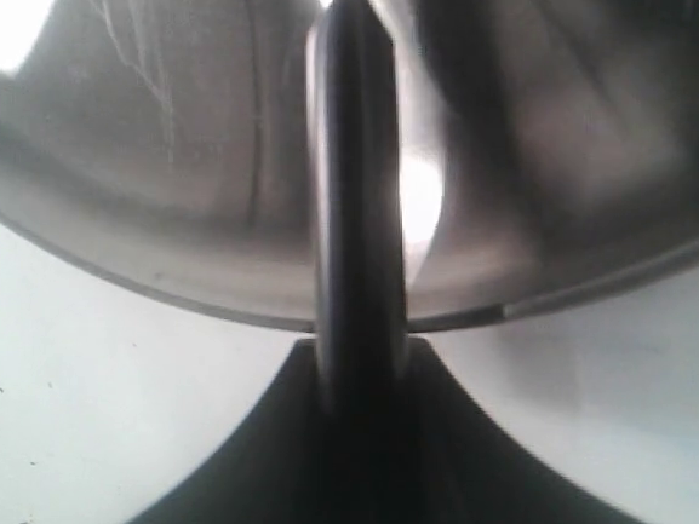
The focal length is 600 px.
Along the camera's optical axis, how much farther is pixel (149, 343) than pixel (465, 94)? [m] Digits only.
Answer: 0.066
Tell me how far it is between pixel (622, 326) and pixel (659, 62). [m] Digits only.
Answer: 0.046
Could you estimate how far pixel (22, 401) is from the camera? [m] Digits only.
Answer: 0.211
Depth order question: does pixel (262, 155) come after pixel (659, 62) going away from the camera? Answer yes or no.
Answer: yes
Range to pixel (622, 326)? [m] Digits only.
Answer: 0.109
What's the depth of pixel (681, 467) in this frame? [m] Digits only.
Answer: 0.118
